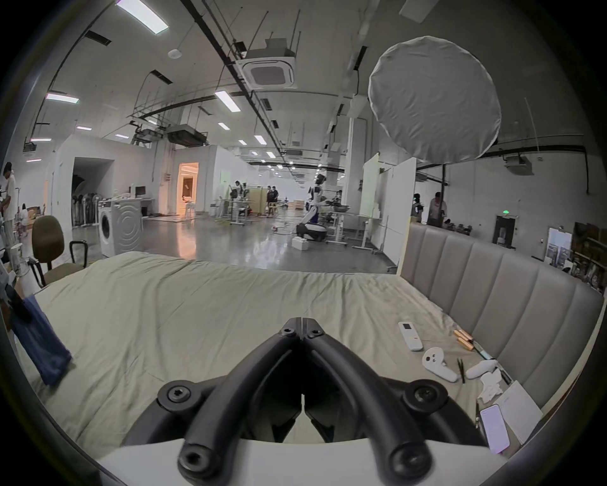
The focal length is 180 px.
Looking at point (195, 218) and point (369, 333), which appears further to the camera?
point (195, 218)

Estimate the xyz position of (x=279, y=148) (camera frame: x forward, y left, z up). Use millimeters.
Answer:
(7031, 1027, 4087)

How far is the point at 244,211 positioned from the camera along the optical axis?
651.8cm

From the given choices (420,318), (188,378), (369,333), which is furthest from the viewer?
(420,318)

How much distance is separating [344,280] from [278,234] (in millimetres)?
3708

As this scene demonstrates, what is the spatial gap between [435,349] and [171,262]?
1.302 m

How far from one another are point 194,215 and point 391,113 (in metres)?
7.213

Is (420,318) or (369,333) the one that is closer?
(369,333)

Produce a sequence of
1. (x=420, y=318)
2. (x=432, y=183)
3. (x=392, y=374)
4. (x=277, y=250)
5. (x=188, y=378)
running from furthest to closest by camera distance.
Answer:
(x=432, y=183), (x=277, y=250), (x=420, y=318), (x=392, y=374), (x=188, y=378)

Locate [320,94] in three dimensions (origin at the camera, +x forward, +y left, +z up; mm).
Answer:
(4932, -593, 5281)

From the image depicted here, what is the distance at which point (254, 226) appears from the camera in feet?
17.391

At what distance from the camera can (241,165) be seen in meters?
6.892

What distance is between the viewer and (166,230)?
3918 millimetres

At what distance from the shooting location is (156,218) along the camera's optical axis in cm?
523.3

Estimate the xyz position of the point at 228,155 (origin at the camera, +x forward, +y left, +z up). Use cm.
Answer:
(667.2, 323.7, 373.9)

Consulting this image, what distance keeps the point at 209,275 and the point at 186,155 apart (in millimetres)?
7824

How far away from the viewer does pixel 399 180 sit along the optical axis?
275.9 cm

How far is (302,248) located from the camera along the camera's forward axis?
10.660ft

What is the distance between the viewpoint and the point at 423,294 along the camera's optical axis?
0.763m

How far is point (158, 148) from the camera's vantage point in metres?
5.053

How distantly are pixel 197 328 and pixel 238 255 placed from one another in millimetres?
2368

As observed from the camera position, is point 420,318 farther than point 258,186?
No

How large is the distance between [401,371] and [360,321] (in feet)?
0.813
